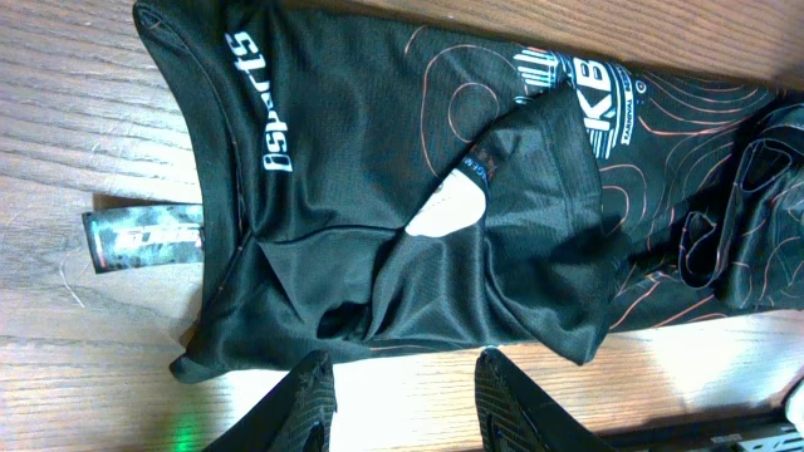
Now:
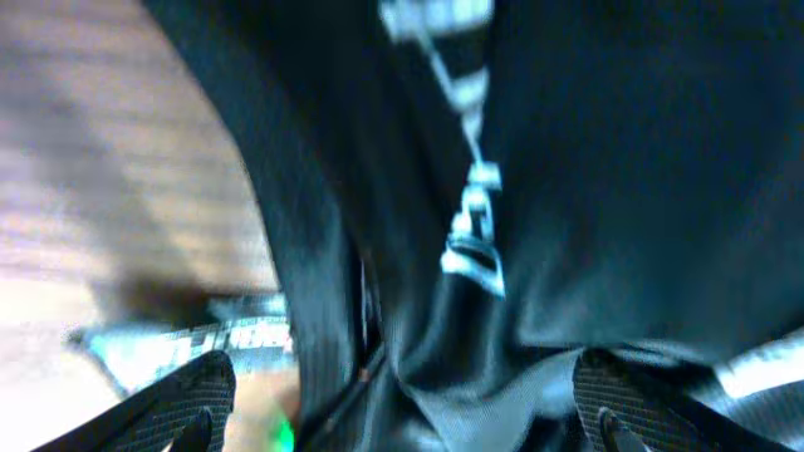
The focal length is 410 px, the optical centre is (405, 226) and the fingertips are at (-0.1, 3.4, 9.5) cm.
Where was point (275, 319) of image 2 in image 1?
[190, 225]
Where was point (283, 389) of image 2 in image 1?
[188, 289]
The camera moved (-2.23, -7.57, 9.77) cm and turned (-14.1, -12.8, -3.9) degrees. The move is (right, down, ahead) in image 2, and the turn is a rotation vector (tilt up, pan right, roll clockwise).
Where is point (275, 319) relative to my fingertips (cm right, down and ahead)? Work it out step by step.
In image 1: (190, 225)
Lens distortion: small
Corrected for the turn = (190, 225) rotated by (14.1, 12.8, 3.9) degrees = (295, 115)
Disparity in y = 115 - 319 = -204 px
Pixels from centre = 115 - 226 = -111 px
Depth = (focal length * move down - pixels from centre * move ahead) / disparity = (410 * (-7.57) - (-111) * 9.77) / (-204) = (-3103.7 - (-1084.47)) / (-204) = -2019.23 / (-204) = 9.9 cm
Right of the camera = (x - centre x) * depth / focal length = (275 - 405) * 9.9 / 410 = -3.1 cm
Down from the camera = (y - centre y) * depth / focal length = (319 - 226) * 9.9 / 410 = 2.2 cm
Offset = (right, down, depth) - fingertips = (-3.1, 2.2, 9.9) - (-0.1, 3.4, 9.5) = (-3.0, -1.2, 0.4) cm
Is that point where the fingertips would close? maybe
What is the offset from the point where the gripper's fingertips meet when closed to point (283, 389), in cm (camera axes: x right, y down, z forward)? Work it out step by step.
In image 1: (188, 289)
Lens distortion: small
Corrected for the turn = (188, 289) rotated by (14.1, 12.8, 3.9) degrees = (295, 175)
Disparity in y = 175 - 389 = -214 px
Pixels from centre = 175 - 226 = -51 px
Depth = (focal length * move down - pixels from centre * move ahead) / disparity = (410 * (-7.57) - (-51) * 9.77) / (-214) = (-3103.7 - (-498.27)) / (-214) = -2605.43 / (-214) = 12.2 cm
Right of the camera = (x - centre x) * depth / focal length = (283 - 405) * 12.2 / 410 = -3.6 cm
Down from the camera = (y - centre y) * depth / focal length = (389 - 226) * 12.2 / 410 = 4.9 cm
Offset = (right, down, depth) - fingertips = (-3.6, 4.9, 12.2) - (-0.1, 3.4, 9.5) = (-3.5, 1.5, 2.7) cm
Is that point where the fingertips would close? no
